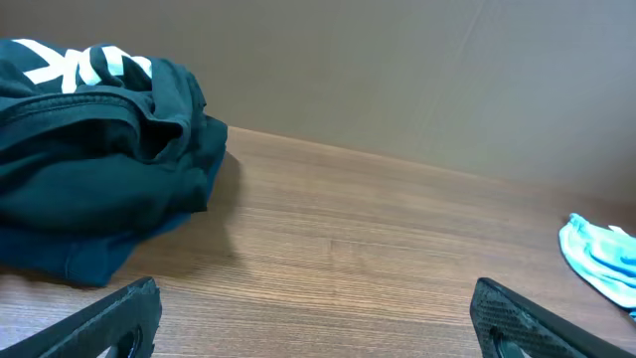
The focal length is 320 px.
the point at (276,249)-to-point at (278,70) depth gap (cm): 20.4
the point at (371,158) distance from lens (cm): 62.3
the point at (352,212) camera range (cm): 45.1
